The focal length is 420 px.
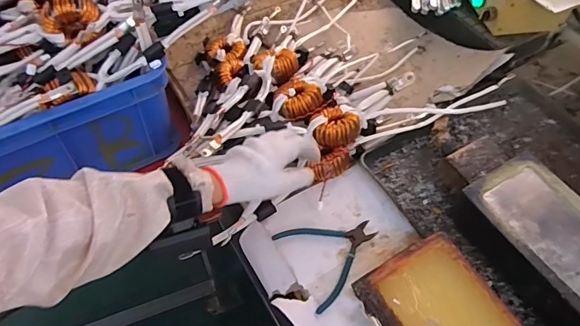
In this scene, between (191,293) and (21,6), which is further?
(191,293)

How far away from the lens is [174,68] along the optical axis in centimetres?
83.9

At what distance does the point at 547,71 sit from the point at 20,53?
97.0cm

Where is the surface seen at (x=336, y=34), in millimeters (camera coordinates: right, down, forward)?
(100, -278, 898)

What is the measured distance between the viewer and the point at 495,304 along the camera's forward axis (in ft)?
1.682

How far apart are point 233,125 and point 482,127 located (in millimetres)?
452

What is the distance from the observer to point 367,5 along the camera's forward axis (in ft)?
3.254

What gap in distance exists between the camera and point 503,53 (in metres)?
0.765

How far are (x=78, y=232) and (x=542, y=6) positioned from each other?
82.7 centimetres

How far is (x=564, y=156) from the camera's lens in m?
0.723

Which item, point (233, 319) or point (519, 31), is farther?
point (233, 319)

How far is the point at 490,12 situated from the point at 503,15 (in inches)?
1.15

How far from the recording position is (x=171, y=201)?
438 mm

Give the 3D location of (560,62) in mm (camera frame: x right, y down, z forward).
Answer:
(580, -217, 887)

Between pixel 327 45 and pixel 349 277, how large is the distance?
1.674 feet

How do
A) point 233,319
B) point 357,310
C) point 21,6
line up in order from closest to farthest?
point 357,310 → point 21,6 → point 233,319

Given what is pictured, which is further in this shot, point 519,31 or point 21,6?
point 519,31

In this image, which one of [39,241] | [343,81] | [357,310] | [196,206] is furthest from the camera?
[343,81]

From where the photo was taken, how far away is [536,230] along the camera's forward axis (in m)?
0.547

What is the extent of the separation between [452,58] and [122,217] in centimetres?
72.8

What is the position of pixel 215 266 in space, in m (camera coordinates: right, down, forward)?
(-0.228, 0.316, 1.283)

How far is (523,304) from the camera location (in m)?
0.570

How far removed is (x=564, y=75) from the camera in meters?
0.867
